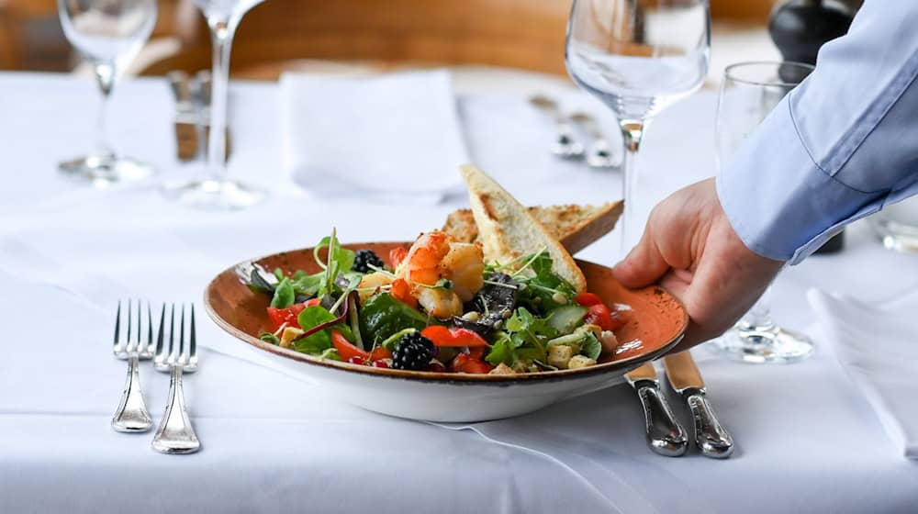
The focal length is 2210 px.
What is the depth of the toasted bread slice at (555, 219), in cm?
152.0
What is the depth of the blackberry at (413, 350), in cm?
127.9
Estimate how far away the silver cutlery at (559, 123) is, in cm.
193.6
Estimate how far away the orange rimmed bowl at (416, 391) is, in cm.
128.6
